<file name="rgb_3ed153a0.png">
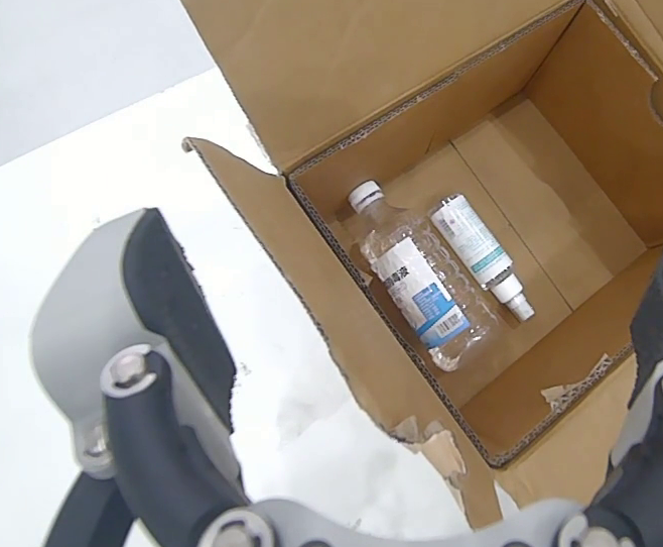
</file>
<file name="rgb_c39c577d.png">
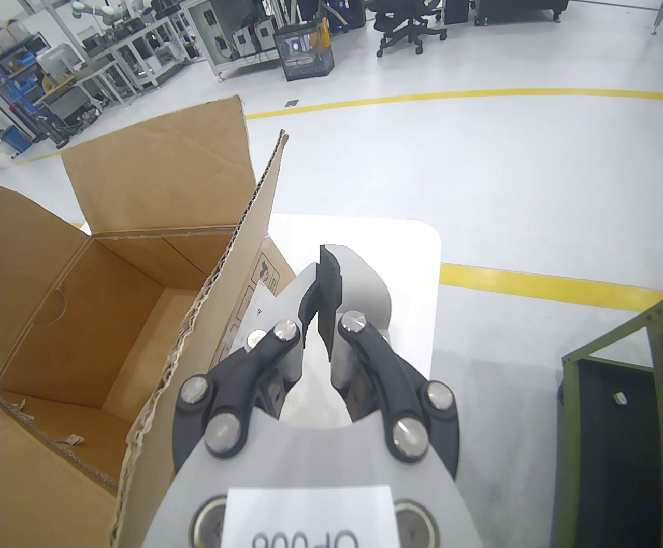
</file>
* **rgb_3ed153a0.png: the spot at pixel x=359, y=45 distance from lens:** 287 millimetres.
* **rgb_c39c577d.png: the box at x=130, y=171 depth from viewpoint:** 291 millimetres.
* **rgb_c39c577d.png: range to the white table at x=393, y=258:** 381 millimetres.
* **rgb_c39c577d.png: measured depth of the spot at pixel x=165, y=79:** 3940 millimetres.
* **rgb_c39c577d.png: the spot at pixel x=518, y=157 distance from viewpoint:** 1201 millimetres.
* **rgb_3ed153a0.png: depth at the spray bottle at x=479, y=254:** 441 millimetres.
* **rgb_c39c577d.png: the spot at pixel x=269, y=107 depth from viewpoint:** 2250 millimetres.
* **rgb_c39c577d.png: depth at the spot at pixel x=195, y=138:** 243 millimetres.
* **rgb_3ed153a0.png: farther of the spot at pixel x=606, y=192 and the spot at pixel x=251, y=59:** The spot at pixel x=606, y=192.
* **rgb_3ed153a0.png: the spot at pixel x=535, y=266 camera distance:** 470 millimetres.
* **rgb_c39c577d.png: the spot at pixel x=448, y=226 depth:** 1089 millimetres.
